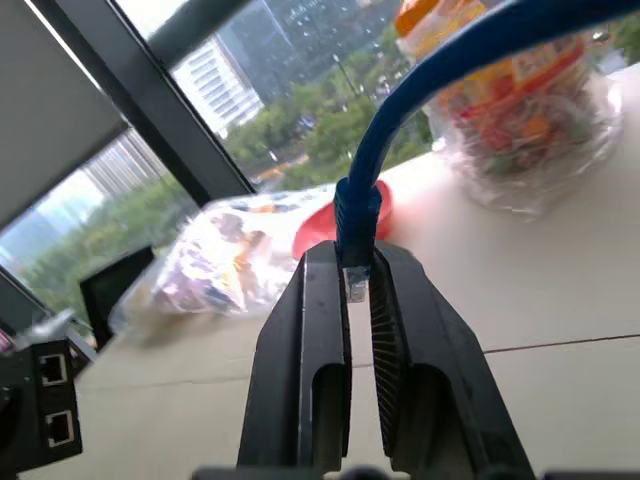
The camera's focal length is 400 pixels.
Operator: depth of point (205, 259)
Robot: 631 mm
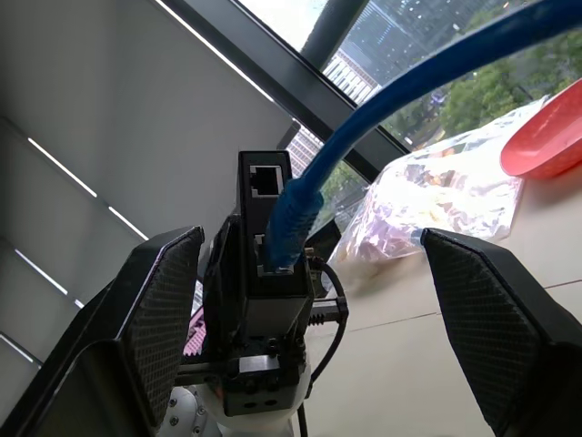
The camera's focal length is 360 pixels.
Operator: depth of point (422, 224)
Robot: 510 mm
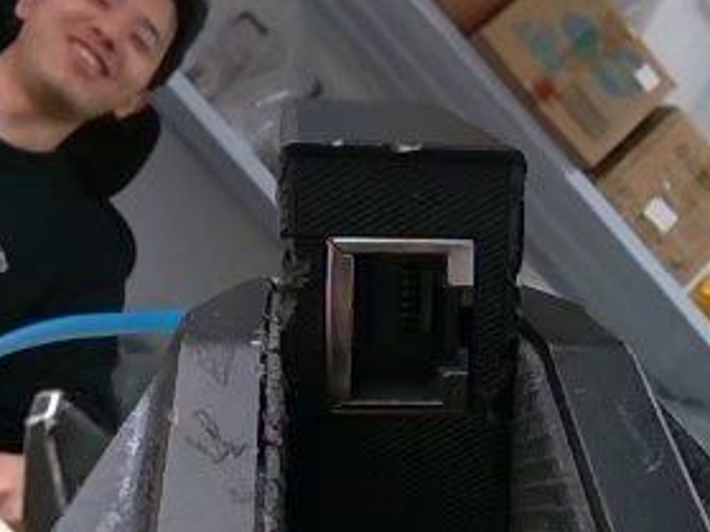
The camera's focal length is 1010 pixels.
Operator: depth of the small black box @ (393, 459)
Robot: 88 mm
